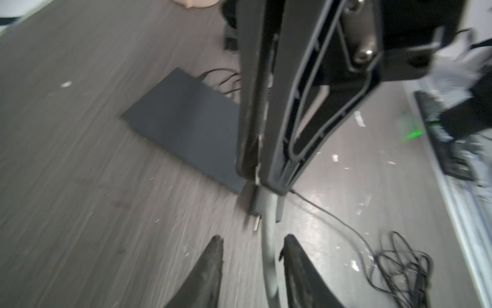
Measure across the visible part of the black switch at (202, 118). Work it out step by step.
Physical span ≈ 10.4 cm
Edge pixels: (178, 158), (219, 92)
Apparent span = √((219 - 178)² + (158 - 92)²) = 78 px
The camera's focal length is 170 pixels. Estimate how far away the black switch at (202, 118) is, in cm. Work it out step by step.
Distance from the camera = focal length × physical span / apparent span = 170 × 10.4 / 78 = 22.7 cm
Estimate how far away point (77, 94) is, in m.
0.221
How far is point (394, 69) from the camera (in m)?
0.082
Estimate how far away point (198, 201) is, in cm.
20.1
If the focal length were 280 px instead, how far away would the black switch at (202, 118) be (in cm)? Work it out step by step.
Distance from the camera = focal length × physical span / apparent span = 280 × 10.4 / 78 = 37.3 cm
